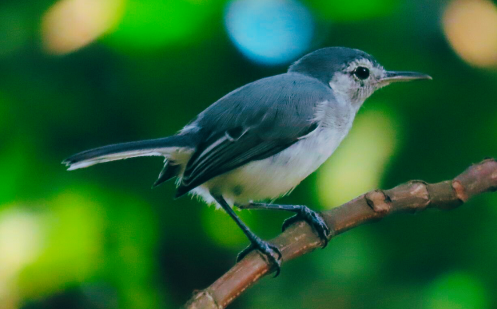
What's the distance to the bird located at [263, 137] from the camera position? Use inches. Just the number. 9.1
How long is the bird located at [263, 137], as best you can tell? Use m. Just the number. 0.105
